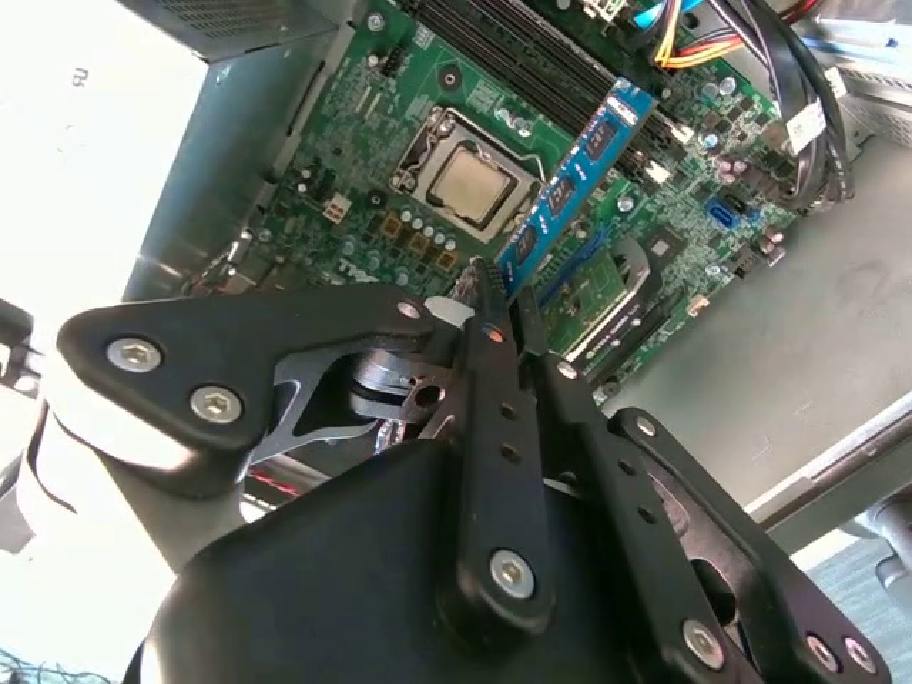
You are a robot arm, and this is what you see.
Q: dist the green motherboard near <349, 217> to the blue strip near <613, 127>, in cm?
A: About 20.6 cm.
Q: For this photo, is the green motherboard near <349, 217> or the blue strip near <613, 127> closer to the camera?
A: The blue strip.
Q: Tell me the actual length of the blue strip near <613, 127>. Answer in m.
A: About 0.060 m.
